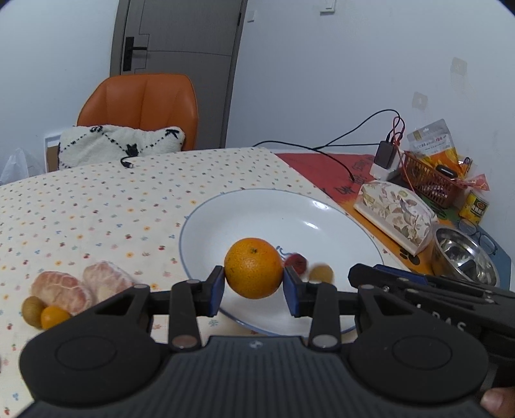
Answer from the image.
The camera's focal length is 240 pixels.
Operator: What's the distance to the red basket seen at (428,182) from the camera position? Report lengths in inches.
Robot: 20.6in, roughly.
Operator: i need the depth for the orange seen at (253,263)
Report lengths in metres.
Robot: Somewhere near 0.134m.
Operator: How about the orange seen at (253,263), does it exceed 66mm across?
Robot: Nope.
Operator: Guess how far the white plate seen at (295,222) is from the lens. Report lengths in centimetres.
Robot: The depth is 29.5cm.
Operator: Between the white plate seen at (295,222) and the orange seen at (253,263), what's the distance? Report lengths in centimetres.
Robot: That's roughly 17.0cm.
